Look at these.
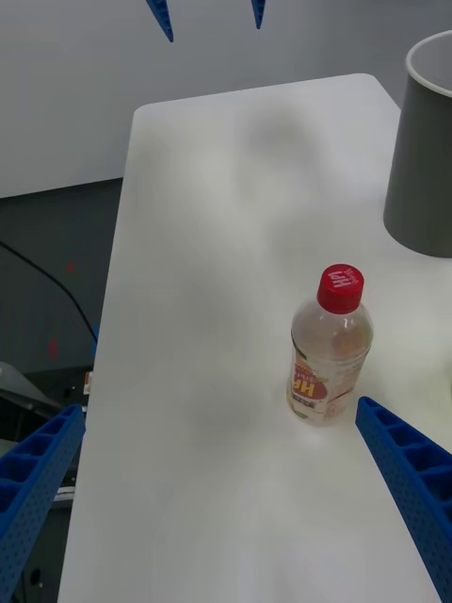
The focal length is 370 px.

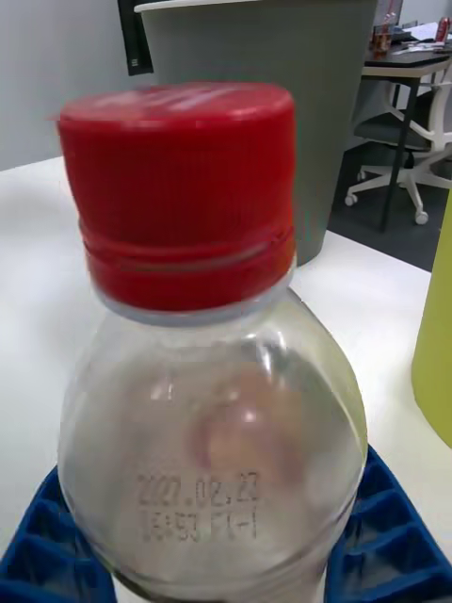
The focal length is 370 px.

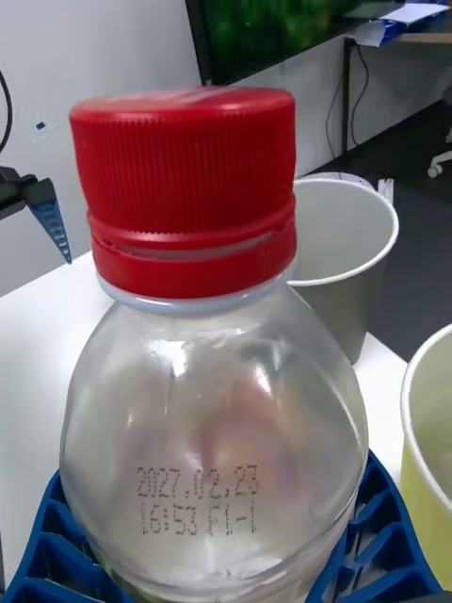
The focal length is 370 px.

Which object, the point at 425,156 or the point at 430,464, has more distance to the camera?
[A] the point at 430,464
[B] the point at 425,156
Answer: B
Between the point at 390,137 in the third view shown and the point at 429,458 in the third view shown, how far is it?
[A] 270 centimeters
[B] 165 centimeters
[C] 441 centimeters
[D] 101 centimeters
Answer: A
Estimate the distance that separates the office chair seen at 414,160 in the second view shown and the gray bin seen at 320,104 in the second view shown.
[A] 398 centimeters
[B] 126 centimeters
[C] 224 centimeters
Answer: C
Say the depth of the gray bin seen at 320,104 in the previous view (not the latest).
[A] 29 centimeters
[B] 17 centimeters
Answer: A
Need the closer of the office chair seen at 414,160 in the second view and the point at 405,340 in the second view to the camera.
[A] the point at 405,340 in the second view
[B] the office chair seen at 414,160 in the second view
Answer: A
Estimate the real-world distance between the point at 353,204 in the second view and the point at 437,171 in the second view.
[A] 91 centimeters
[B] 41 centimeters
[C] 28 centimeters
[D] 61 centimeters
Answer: D
